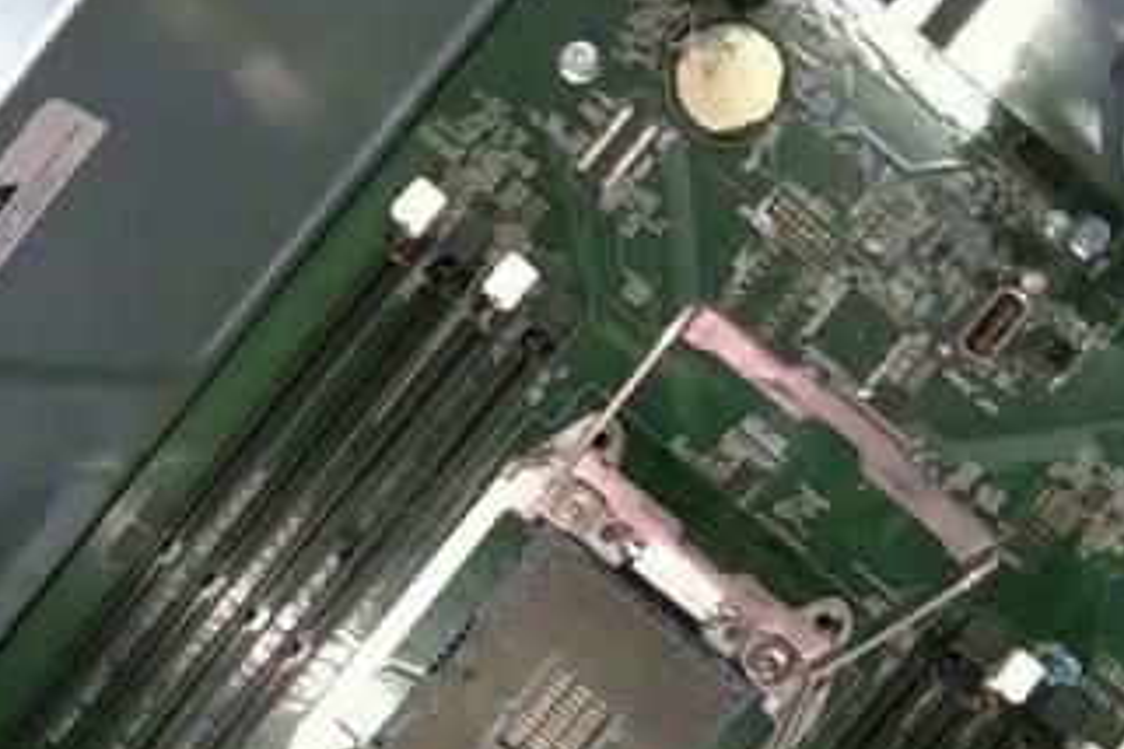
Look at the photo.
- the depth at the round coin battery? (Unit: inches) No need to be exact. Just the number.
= 10
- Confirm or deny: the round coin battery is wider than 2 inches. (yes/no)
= no
